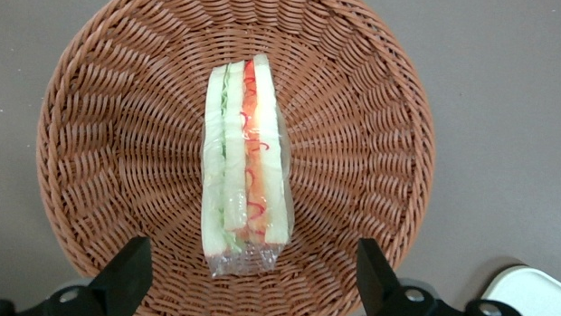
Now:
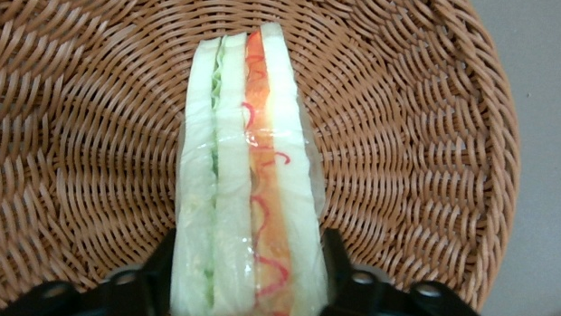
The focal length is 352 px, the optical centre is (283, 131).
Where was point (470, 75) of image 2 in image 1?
[398, 86]
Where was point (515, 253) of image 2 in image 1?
[454, 214]
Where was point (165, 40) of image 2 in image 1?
[189, 67]
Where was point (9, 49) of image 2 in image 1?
[91, 80]
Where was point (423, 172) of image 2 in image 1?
[376, 154]
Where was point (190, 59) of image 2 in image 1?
[206, 80]
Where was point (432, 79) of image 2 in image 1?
[376, 88]
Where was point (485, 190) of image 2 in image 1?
[412, 165]
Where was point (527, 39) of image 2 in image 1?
[459, 52]
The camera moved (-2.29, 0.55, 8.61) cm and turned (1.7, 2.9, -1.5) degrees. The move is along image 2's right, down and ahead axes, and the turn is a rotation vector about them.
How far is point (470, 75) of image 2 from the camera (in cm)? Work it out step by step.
Match in image 1: (398, 86)
Lens distortion: small
Without the rotation = (398, 86) rotated by (-1.7, -2.9, 1.5) degrees = (379, 100)
Parallax in x = 379 - 470 = -91 px
Pixels from centre = 379 - 283 = 96 px
Depth = (focal length · move right - pixels from centre · move ahead) / parallax = (352 · (-2.29) - 96 · 8.61) / (-91) = (-806.08 - 826.56) / (-91) = -1632.64 / (-91) = 17.9 cm
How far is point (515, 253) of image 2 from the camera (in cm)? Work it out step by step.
Match in image 1: (454, 214)
Lens distortion: small
Without the rotation = (454, 214) rotated by (-1.7, -2.9, 1.5) degrees = (431, 227)
Parallax in x = 431 - 515 = -84 px
Pixels from centre = 431 - 283 = 148 px
Depth = (focal length · move right - pixels from centre · move ahead) / parallax = (352 · (-2.29) - 148 · 8.61) / (-84) = (-806.08 - 1274.28) / (-84) = -2080.36 / (-84) = 24.8 cm
